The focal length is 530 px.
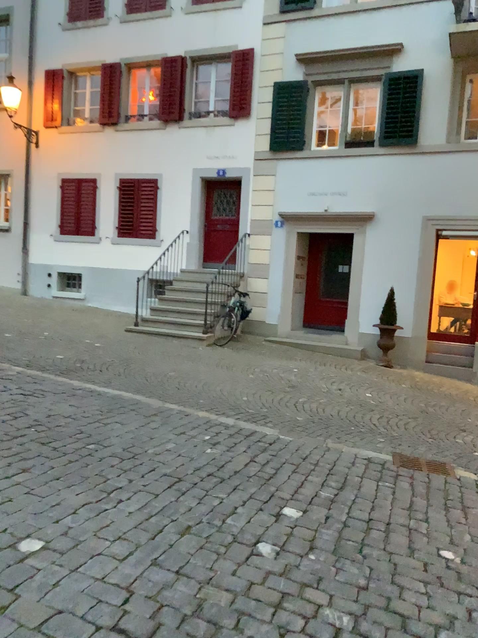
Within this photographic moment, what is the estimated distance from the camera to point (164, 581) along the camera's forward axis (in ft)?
7.75

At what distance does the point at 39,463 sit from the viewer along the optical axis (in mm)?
3533

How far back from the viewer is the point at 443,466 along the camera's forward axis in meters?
4.76

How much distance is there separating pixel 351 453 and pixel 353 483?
82 centimetres

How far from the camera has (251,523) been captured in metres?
3.10

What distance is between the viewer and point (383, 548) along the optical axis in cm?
301

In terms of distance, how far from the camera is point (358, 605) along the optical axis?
2.40m

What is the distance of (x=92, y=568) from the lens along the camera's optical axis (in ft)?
7.79

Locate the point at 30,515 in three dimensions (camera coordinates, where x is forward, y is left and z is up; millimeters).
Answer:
(2793, 1101, -1077)

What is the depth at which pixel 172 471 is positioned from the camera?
3.79m

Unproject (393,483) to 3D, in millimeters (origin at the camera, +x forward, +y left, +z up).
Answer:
(4219, -1241, -1369)

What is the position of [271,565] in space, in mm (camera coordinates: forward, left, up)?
(2629, -166, -1262)

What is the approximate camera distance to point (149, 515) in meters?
3.00

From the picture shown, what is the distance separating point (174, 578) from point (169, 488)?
3.53 feet
